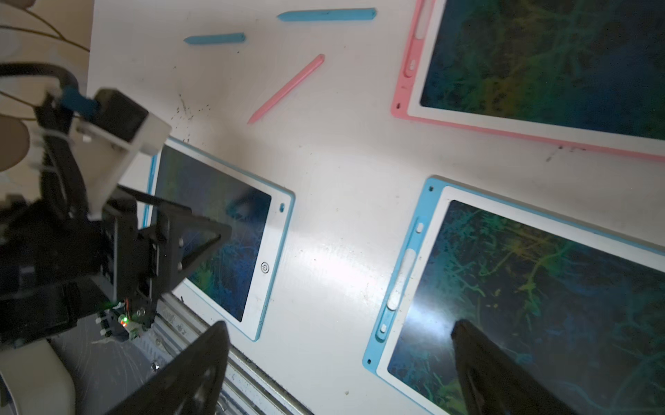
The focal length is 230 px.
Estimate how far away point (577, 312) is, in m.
0.17
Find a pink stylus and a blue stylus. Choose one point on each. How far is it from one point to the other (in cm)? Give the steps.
Pink stylus: pixel (315, 64), depth: about 25.0 cm
Blue stylus: pixel (345, 13), depth: about 23.4 cm
Offset in the image plane: about 5.0 cm
Depth offset = 25.0 - 23.4 = 1.6 cm
Straight-line distance = sqrt(offset in the image plane^2 + depth offset^2) = sqrt(5.0^2 + 1.6^2) = 5.2 cm
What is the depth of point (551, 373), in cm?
17.4
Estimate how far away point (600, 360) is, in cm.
16.2
